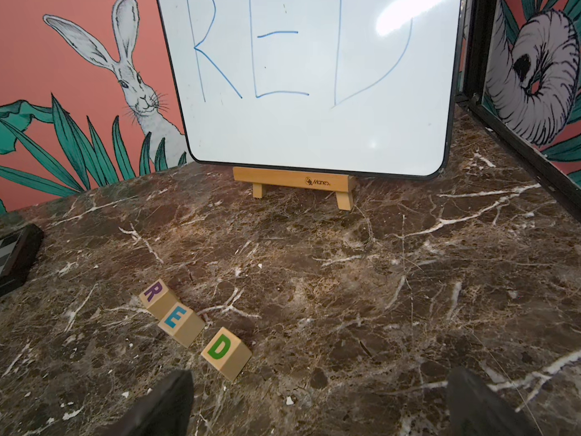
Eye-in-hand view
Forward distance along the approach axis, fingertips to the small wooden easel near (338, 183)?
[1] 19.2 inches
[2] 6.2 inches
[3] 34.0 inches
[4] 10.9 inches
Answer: [4]
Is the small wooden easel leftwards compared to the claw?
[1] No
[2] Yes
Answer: [1]
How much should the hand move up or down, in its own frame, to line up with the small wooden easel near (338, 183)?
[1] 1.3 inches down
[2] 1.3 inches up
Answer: [1]
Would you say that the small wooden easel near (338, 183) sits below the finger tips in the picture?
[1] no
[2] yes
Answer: [1]
